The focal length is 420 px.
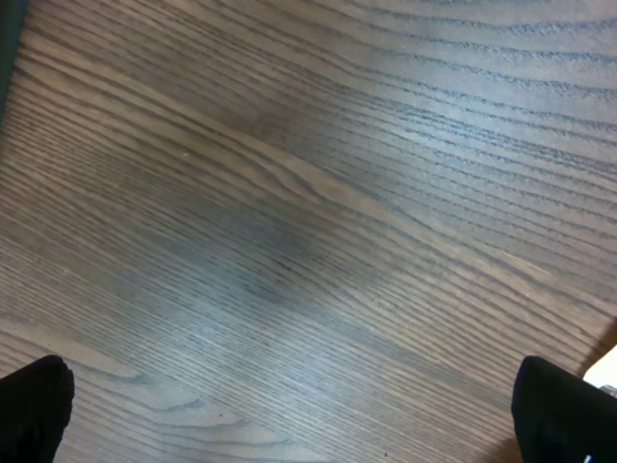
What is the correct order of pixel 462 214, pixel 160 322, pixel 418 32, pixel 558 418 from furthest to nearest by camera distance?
pixel 160 322
pixel 462 214
pixel 418 32
pixel 558 418

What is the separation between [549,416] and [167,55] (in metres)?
0.212

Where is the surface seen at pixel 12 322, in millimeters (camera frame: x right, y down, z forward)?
(-189, 58, 253)

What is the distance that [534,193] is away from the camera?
8.51 inches

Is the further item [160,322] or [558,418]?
[160,322]

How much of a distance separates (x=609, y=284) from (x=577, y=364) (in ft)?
0.159

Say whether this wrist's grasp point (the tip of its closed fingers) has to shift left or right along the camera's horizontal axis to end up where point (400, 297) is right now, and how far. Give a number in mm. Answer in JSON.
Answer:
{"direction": "right", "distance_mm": 57}

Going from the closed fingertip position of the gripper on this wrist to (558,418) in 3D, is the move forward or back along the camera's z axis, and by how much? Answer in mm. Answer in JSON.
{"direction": "back", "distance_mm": 21}

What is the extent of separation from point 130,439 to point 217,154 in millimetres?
201

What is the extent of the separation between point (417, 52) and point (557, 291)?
14.5cm

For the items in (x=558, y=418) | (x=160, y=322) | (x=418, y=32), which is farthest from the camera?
(x=160, y=322)

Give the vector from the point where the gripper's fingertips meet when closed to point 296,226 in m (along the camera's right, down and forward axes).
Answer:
(-0.001, -0.036, 0.131)

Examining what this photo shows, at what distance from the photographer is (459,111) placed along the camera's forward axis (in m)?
0.208

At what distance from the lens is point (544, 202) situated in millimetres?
217

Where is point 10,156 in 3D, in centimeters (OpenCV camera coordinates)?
(-16.8, -4.2, 22.5)

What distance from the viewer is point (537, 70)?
7.94 inches

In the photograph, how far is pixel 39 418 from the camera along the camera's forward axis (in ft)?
0.272

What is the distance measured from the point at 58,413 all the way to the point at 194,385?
17.6 cm

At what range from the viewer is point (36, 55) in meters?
0.210

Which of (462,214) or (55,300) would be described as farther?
(55,300)

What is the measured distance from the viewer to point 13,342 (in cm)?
25.7

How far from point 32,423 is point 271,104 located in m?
0.170

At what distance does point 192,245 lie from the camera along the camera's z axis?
232 mm

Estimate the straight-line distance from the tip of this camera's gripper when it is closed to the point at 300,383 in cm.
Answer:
16.7

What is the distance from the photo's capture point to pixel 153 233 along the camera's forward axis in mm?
232

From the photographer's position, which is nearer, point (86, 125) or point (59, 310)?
point (86, 125)

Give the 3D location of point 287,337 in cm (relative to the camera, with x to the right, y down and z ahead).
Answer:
(-1.3, 6.2, 24.4)
